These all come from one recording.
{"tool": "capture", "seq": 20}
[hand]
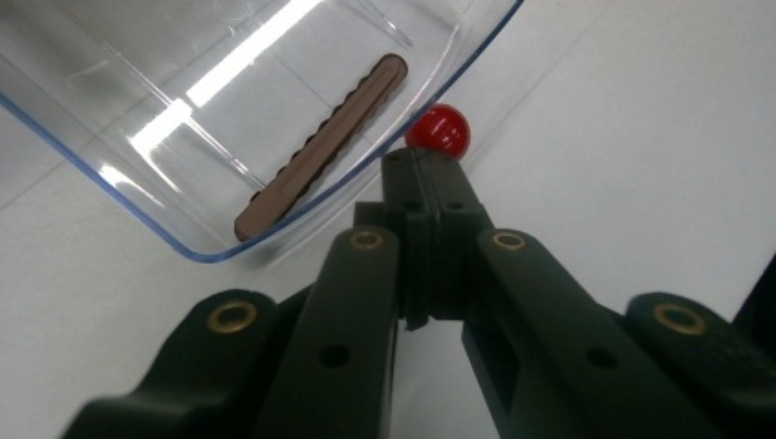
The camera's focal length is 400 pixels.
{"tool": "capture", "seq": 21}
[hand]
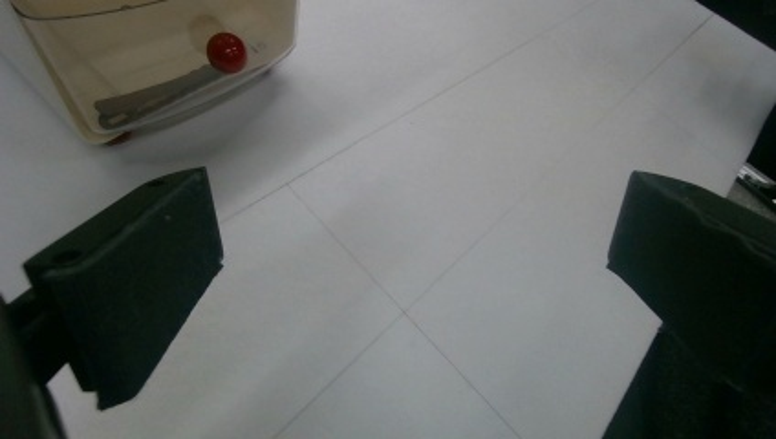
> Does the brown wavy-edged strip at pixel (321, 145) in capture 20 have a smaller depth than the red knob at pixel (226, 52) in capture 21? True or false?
true
